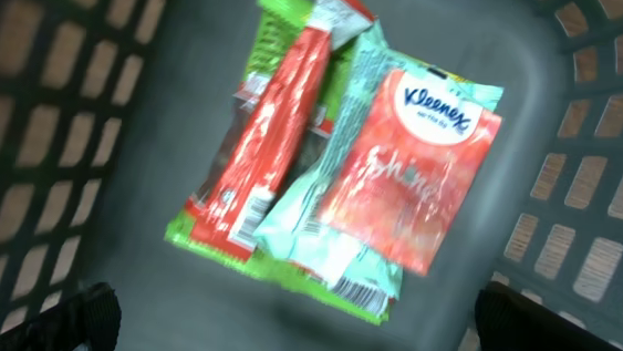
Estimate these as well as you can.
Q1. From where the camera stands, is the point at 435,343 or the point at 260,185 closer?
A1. The point at 260,185

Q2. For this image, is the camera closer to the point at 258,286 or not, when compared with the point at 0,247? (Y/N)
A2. N

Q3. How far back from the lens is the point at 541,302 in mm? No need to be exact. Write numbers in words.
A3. One hundred seventy-three millimetres

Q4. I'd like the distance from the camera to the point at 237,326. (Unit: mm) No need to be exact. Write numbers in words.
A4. Two hundred twenty-seven millimetres

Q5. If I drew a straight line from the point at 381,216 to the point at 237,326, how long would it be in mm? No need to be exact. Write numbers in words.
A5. One hundred thirty-five millimetres

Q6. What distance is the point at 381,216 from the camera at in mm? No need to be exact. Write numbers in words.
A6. One hundred forty-seven millimetres

